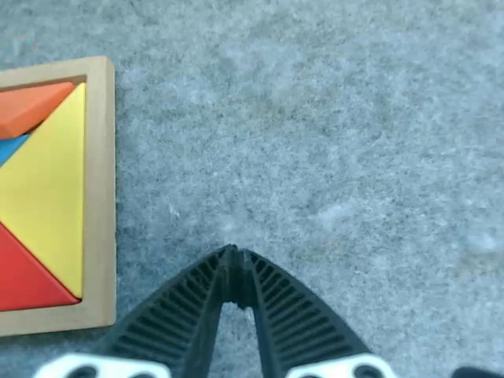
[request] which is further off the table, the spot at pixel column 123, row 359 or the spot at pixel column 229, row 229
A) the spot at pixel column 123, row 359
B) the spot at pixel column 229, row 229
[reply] A)
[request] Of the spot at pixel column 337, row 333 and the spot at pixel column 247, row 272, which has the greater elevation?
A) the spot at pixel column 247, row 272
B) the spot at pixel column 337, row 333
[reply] B)
